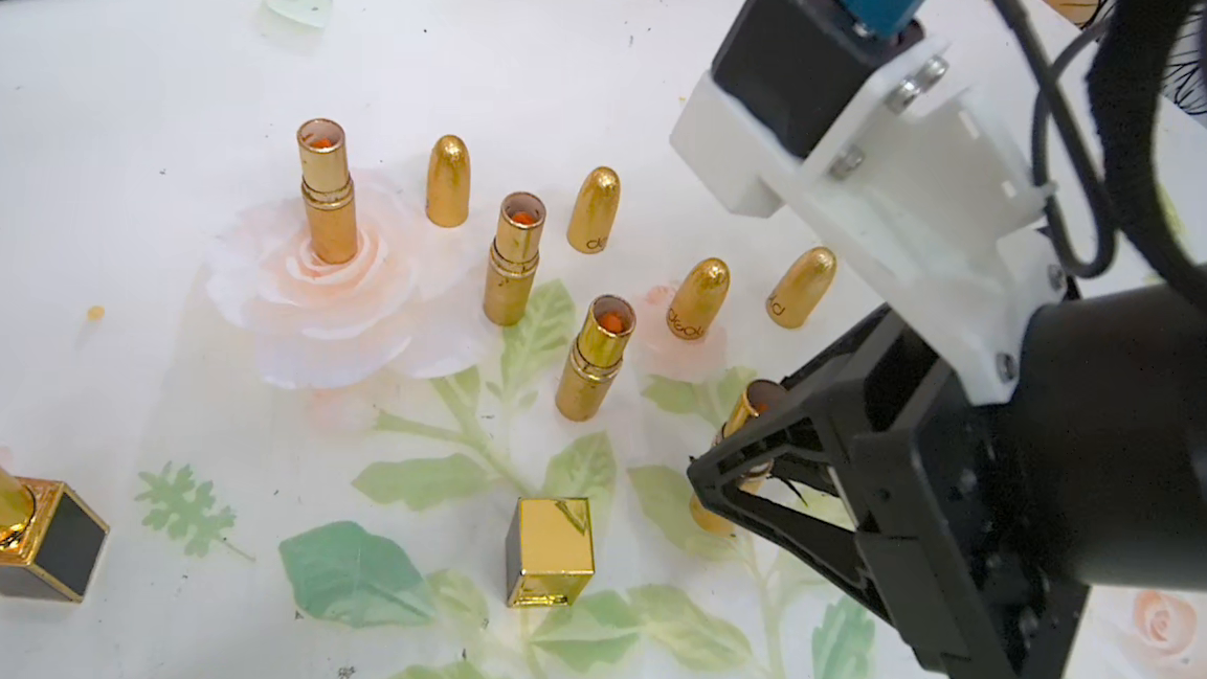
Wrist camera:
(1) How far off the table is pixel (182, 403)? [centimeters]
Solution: 0.0 cm
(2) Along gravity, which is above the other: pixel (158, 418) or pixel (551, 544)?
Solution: pixel (551, 544)
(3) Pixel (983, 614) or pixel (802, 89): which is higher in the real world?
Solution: pixel (802, 89)
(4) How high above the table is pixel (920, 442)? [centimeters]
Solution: 14.3 cm
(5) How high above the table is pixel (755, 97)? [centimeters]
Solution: 15.7 cm
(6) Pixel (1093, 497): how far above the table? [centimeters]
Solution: 14.1 cm
